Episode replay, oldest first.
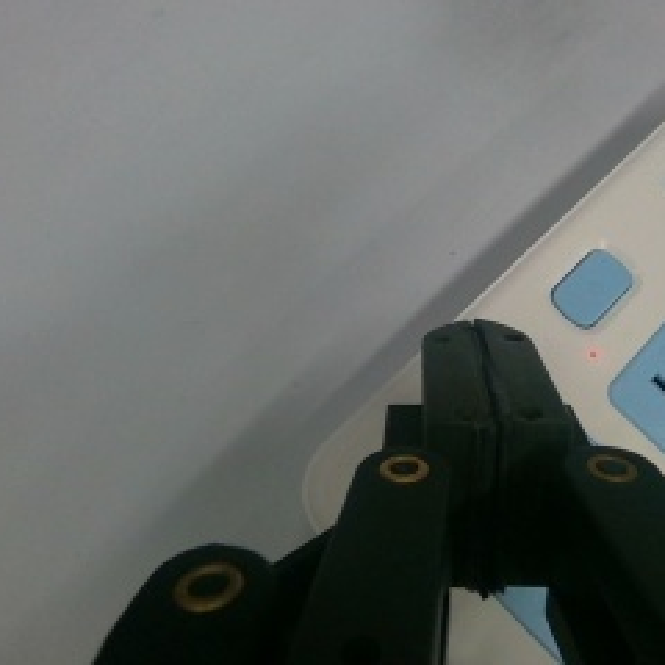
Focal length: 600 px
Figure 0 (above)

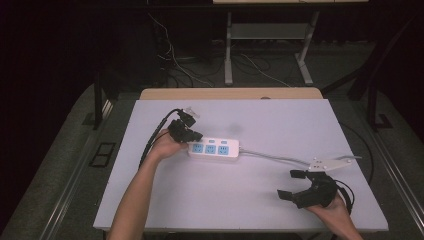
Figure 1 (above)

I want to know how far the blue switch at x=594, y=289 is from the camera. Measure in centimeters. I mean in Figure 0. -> The blue switch at x=594, y=289 sits about 12.8 cm away.
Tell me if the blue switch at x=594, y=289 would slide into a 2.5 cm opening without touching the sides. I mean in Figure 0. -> Yes.
